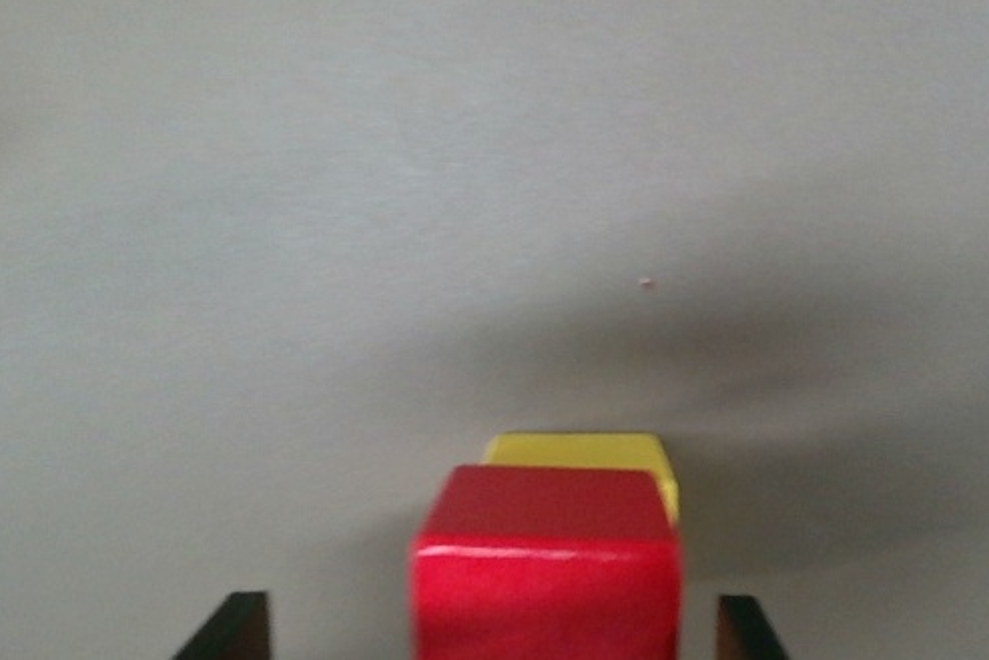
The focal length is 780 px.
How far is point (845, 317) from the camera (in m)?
0.227
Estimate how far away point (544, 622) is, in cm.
14.4
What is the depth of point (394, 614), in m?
0.243
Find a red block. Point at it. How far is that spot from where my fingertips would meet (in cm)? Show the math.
Where the fingertips would meet: pixel (495, 613), depth ≈ 16.4 cm
Red block: pixel (544, 566), depth ≈ 14.3 cm
Forward = object depth − fingertip depth = 14.3 − 16.4 = -2.1 cm
Right of the fingertips ≈ 1.0 cm
Down from the fingertips ≈ -1.7 cm
Straight-line distance = √(forward² + right² + down²) = √((-2.1)² + 1.0² + (-1.7)²) = 2.9 cm
